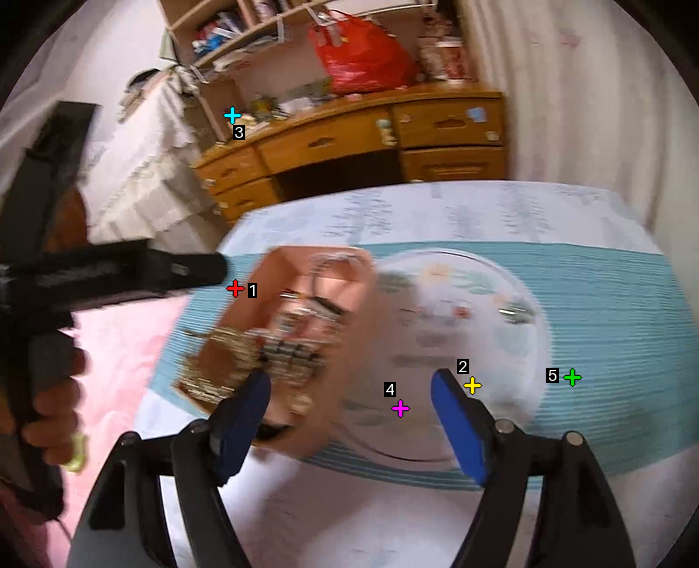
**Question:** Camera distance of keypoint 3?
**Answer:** 1000 mm

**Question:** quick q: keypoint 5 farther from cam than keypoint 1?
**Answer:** nope

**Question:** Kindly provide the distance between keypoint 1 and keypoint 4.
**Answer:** 254 mm

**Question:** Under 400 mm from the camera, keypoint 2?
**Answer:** yep

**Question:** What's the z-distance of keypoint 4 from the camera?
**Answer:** 177 mm

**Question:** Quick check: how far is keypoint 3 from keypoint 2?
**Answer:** 1454 mm

